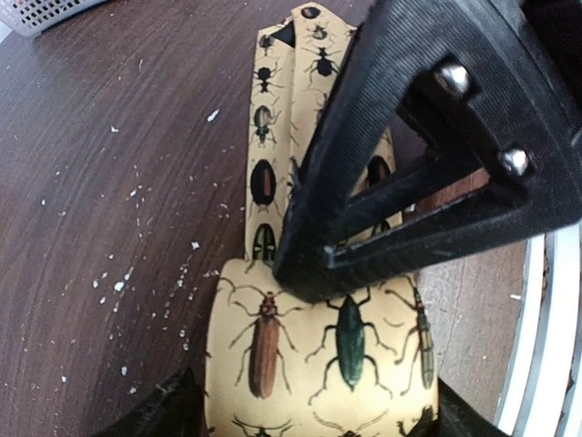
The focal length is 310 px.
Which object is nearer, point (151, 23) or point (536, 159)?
point (536, 159)

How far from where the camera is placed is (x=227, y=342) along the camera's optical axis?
71 millimetres

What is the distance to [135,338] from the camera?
0.390 ft

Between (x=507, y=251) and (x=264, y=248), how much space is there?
4.62 inches

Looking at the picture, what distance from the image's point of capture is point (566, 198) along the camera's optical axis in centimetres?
4.9

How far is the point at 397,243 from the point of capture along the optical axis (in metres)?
0.07

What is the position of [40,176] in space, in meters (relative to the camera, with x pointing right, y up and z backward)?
(-0.178, 0.035, -0.156)

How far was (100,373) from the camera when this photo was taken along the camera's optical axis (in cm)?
11.3

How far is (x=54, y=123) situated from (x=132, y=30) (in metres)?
0.11

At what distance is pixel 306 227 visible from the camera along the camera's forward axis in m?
0.07

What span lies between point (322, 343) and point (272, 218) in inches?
2.86

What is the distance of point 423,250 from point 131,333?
0.412 feet

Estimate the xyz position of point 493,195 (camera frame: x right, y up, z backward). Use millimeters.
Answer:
(46, 8, -63)

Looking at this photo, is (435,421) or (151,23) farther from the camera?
(151,23)

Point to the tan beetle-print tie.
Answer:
(336,351)

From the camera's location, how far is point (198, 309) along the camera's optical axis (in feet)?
0.41

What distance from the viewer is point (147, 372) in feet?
0.37

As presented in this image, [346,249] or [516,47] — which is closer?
[516,47]
